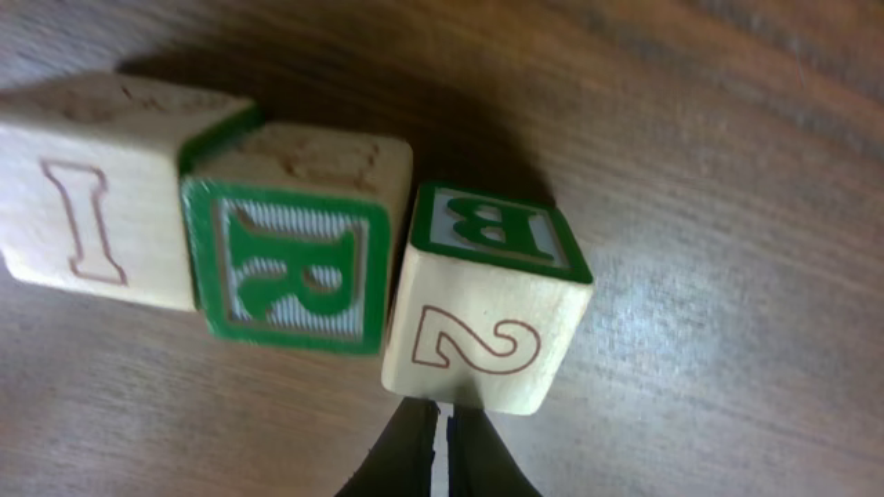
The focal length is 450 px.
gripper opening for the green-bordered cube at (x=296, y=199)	3.0 cm
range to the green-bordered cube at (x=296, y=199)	6.2 cm
